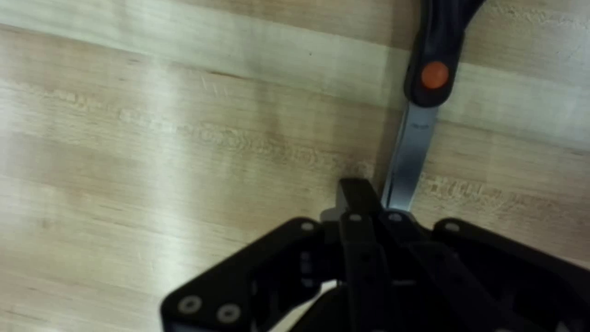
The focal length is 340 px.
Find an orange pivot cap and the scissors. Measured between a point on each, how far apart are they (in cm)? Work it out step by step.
Orange pivot cap: pixel (435, 70), depth ≈ 14.2 cm
Scissors: pixel (447, 14), depth ≈ 13.7 cm
Difference in the image plane ≈ 2.2 cm
Depth difference = 14.2 − 13.7 = 0.5 cm
Total distance = √(difference in the image plane² + depth difference²) = √(2.2² + 0.5²) = 2.3 cm
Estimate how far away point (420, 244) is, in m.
0.103
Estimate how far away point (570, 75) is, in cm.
15.1
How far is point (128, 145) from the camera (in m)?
0.176
